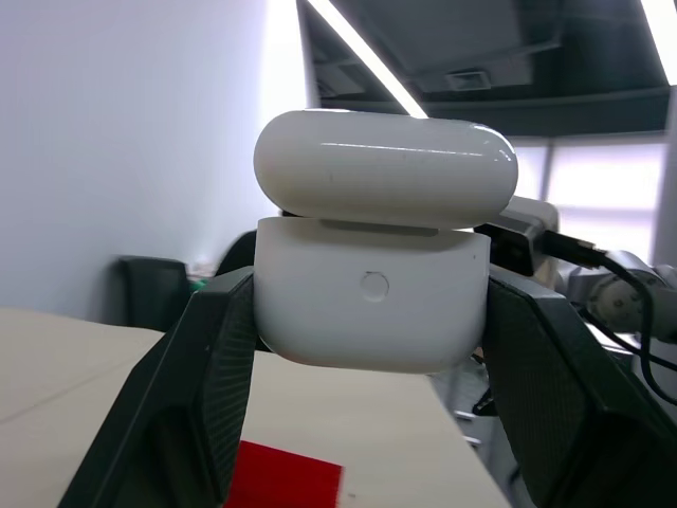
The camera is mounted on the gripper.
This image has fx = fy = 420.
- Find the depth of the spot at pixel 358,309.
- 8.3 cm
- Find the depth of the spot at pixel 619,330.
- 34.0 cm
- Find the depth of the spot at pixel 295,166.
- 7.4 cm
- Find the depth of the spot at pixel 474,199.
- 7.6 cm
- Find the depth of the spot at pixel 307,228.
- 8.6 cm
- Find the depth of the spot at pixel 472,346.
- 8.6 cm
